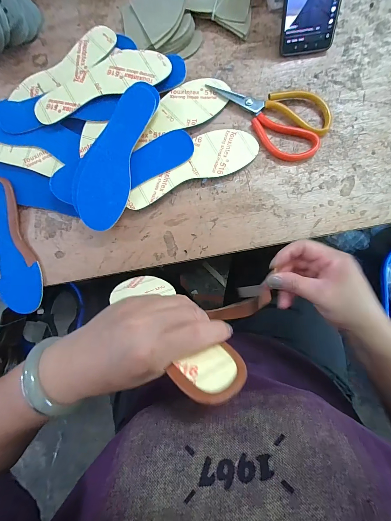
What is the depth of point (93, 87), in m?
0.39
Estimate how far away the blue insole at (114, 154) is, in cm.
36.7
